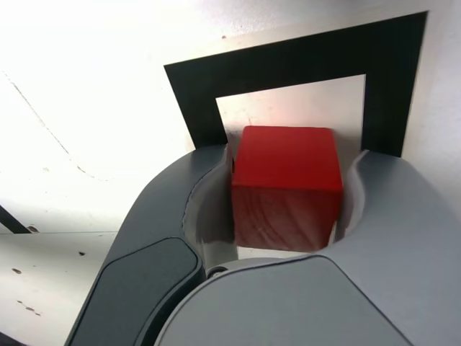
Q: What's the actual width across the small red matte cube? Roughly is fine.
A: My estimate is 4 cm.
